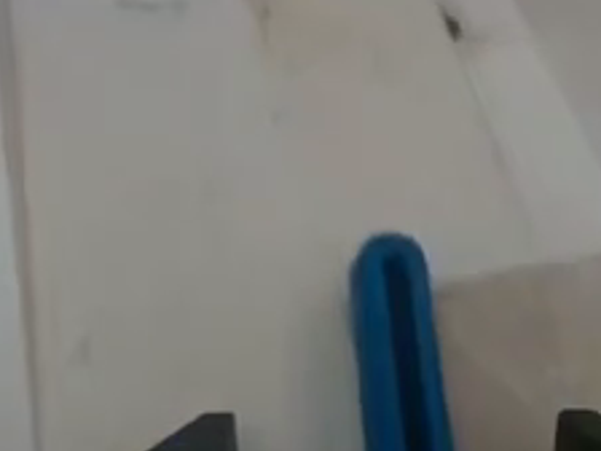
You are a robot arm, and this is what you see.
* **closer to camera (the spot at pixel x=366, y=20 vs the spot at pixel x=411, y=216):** The spot at pixel x=411, y=216
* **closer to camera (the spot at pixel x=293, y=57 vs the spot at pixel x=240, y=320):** The spot at pixel x=240, y=320
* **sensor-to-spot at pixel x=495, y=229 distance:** 13.0 cm
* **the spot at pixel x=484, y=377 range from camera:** 11.6 cm
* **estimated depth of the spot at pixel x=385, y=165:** 13.6 cm
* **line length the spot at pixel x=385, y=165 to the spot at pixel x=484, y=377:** 3.7 cm
